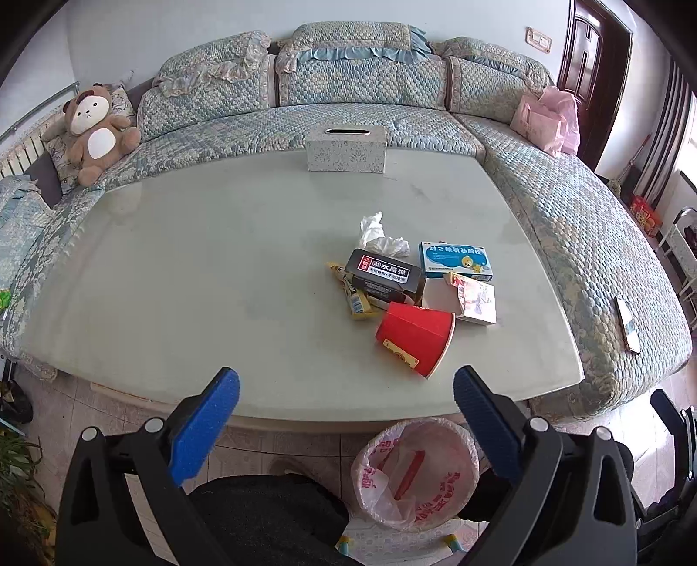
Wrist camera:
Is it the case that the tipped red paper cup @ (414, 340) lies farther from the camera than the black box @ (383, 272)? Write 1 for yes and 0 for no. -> 0
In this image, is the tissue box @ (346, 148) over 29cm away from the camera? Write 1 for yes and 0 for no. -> 1
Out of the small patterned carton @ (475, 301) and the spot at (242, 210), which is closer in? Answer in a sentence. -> The nearer to the camera, of the small patterned carton @ (475, 301) and the spot at (242, 210), is the small patterned carton @ (475, 301).
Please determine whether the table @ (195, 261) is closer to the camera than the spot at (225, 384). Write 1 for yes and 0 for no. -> 0
